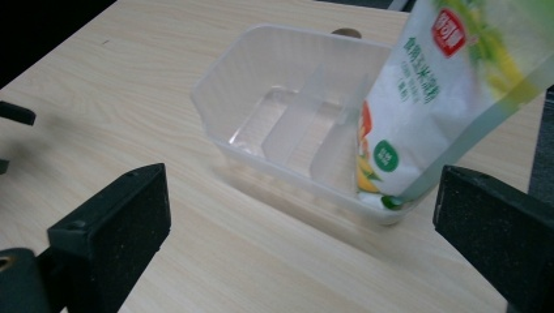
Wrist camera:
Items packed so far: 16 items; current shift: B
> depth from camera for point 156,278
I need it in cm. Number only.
28.2
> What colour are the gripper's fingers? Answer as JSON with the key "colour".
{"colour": "black"}
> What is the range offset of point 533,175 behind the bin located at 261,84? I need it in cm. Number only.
51.4
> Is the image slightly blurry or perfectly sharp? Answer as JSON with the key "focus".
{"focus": "slightly blurry"}
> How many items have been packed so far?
16 items
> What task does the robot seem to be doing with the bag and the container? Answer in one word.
Packing
